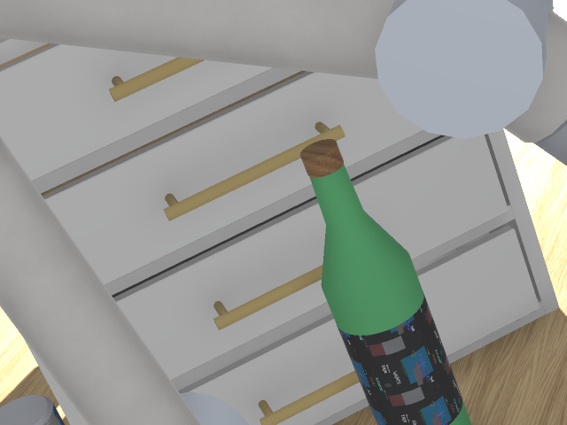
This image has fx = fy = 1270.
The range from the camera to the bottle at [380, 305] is 100.0 cm.
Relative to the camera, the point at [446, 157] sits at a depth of 111.7 cm.
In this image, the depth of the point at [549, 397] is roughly 110.8 cm.
